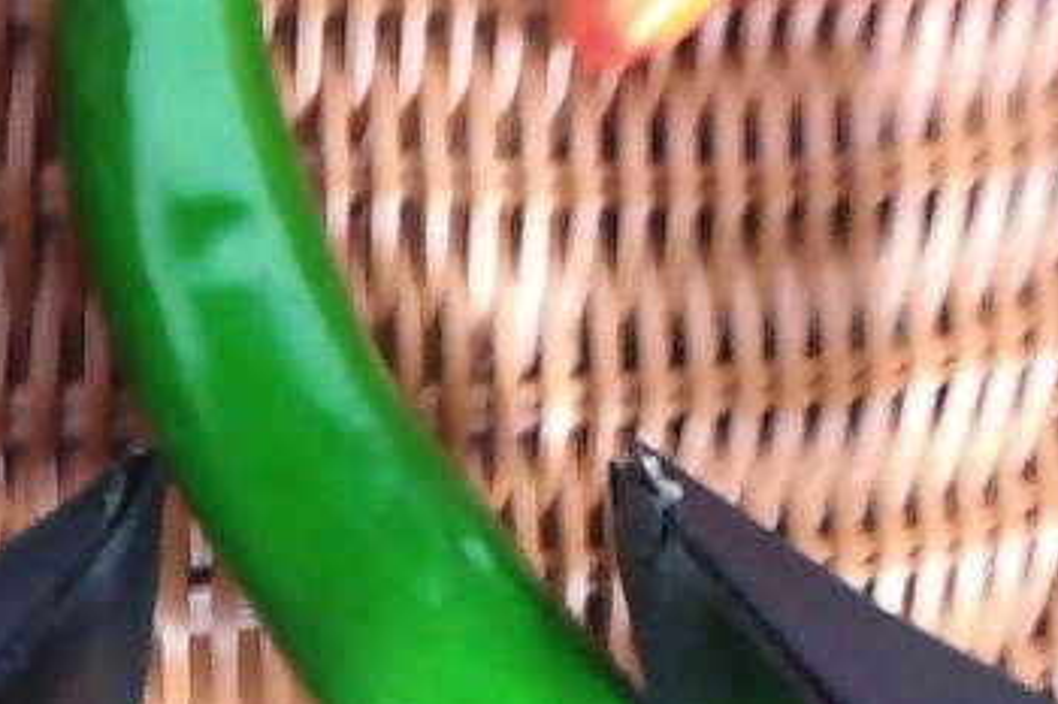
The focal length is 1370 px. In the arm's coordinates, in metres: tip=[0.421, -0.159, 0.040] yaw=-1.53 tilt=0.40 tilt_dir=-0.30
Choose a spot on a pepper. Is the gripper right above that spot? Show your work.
Pepper: pixel (282, 367)
Going straight down, the gripper lands at: (390, 493)
Offset right in the picture ≈ -0.011 m
Offset up in the picture ≈ 0.013 m
Picture right, in the arm's axes = (cos(yaw), sin(yaw)) = (cos(-1.53), sin(-1.53)) = (0.041, -0.999)
Picture up, in the arm's axes = (-sin(yaw), cos(yaw)) = (0.999, 0.041)
Move = offset right · picture right + offset up · picture up = -0.011 · (0.041, -0.999) + 0.013 · (0.999, 0.041) = (0.013, 0.012) m
Target = tip + move = (0.421, -0.159) + (0.013, 0.012) = (0.434, -0.147) m
Distance to move = √(0.013² + 0.012²) = 0.018 m
Lined up (within 0.02 m)? 0.018 < 0.02, so yes
